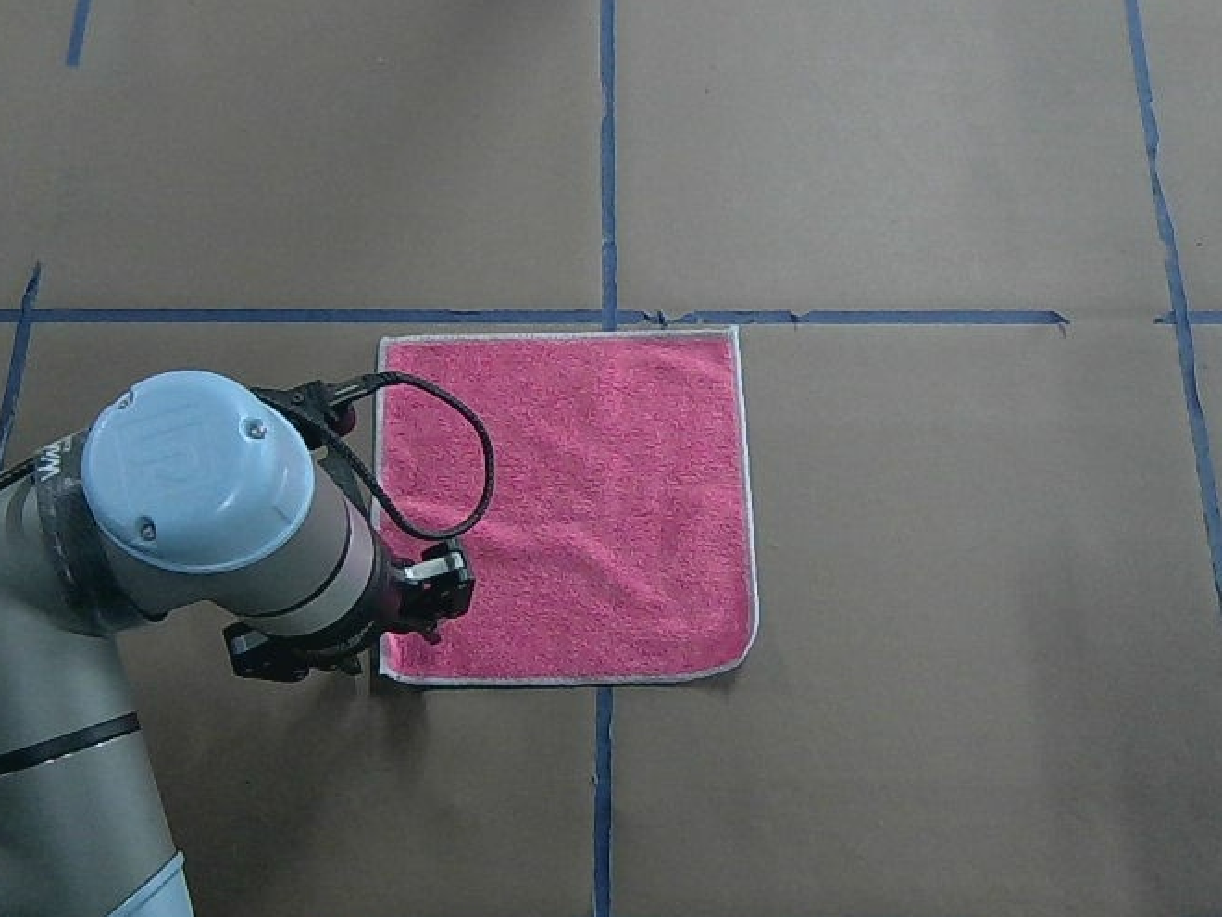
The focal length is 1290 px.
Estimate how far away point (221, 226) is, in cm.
92.4
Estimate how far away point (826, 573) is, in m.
0.83
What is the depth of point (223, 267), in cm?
90.6
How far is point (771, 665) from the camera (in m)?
0.81
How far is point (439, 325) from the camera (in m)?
0.90
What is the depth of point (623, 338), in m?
0.89
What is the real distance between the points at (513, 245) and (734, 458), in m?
0.22
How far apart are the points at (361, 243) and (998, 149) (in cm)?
46.6
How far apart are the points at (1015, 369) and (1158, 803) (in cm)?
29.5
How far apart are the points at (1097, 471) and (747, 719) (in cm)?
28.9
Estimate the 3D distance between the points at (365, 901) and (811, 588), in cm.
33.1
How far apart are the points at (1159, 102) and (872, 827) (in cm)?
57.7
